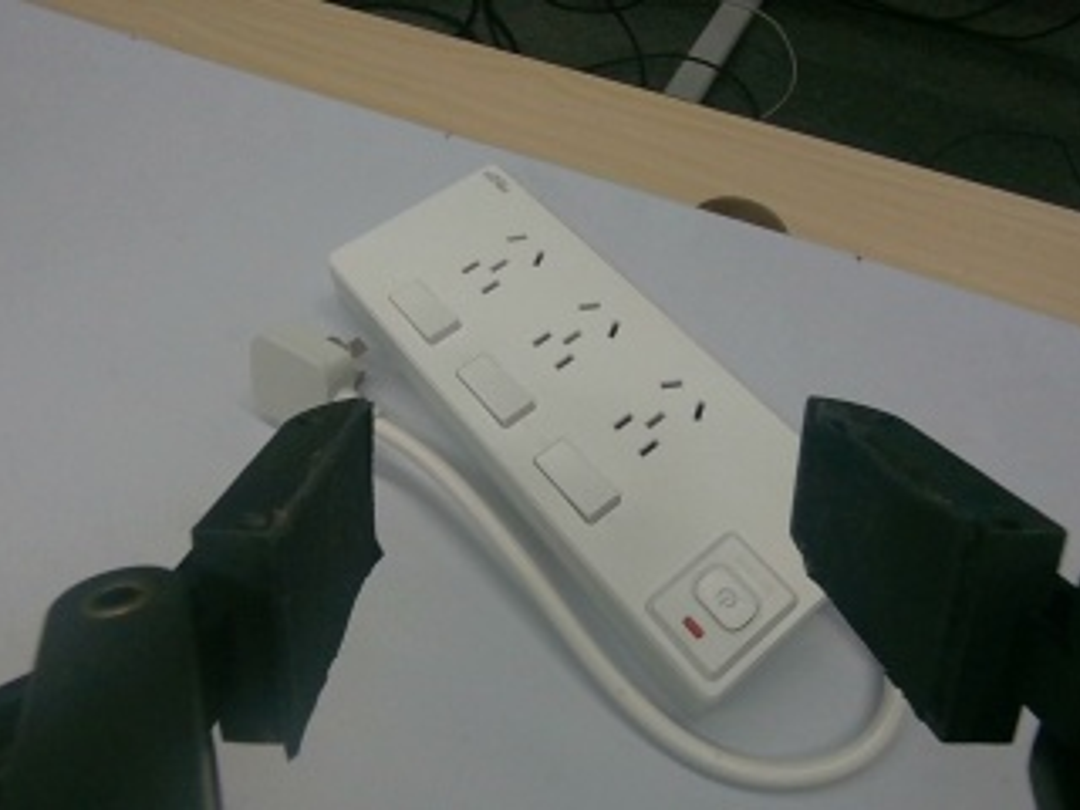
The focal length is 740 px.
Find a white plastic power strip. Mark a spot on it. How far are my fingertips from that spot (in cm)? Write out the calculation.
Where the fingertips would meet: pixel (576, 446), depth: about 11.2 cm
White plastic power strip: pixel (572, 457), depth: about 24.3 cm
Forward = object depth - fingertip depth = 24.3 - 11.2 = 13.1 cm
Right of the fingertips: about 0.9 cm
Down from the fingertips: about 1.1 cm
Total distance = sqrt(forward^2 + right^2 + down^2) = sqrt(13.1^2 + 0.9^2 + 1.1^2) = 13.2 cm
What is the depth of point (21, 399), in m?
0.288
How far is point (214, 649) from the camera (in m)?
0.070
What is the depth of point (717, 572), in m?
0.220
